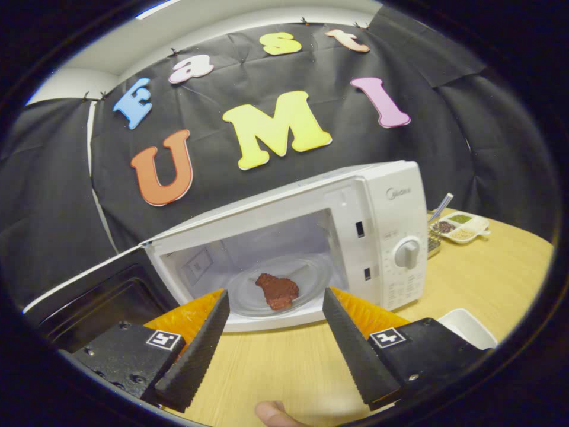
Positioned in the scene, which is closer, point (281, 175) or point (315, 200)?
point (315, 200)

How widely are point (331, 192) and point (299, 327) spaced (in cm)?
27.6

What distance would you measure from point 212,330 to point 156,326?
0.112 ft

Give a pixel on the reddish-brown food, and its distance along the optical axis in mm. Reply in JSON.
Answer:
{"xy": [277, 290], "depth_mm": 361}

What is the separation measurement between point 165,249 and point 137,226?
0.539m

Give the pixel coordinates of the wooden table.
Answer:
(290, 361)

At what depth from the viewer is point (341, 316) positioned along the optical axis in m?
0.095

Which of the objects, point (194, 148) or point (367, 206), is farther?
point (194, 148)

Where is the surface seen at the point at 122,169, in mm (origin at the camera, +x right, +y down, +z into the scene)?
(-667, -219, 554)

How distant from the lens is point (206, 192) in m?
0.669

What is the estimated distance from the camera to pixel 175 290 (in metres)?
0.264

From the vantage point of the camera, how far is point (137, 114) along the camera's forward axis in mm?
539

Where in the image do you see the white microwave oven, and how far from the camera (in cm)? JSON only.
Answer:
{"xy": [301, 238], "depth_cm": 58.7}

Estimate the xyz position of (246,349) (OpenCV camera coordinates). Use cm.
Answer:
(-6.1, 27.8, 25.4)

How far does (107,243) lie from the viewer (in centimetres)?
55.6

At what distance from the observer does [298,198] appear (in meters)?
0.234

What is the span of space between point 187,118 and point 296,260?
2.420ft

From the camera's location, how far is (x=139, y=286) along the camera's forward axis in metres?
0.204

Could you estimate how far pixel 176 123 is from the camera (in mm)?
607

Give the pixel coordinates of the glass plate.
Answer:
(301, 279)

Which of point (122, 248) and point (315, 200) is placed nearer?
point (315, 200)
